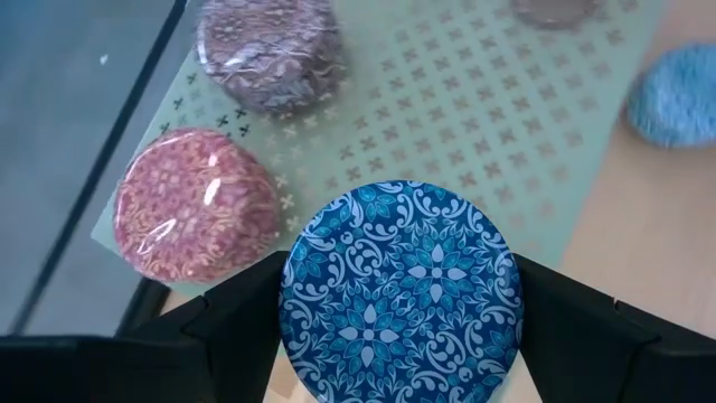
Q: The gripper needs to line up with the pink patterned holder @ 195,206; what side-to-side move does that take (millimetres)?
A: 72 mm left
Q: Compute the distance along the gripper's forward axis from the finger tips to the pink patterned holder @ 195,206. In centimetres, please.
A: Approximately 3 cm
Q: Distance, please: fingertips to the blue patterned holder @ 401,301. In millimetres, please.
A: Approximately 22 mm
